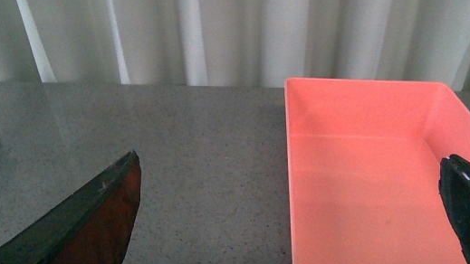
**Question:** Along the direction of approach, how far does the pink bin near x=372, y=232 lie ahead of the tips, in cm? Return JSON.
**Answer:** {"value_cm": 20.6}

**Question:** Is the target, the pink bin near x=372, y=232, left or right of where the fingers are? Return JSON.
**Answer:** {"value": "right"}

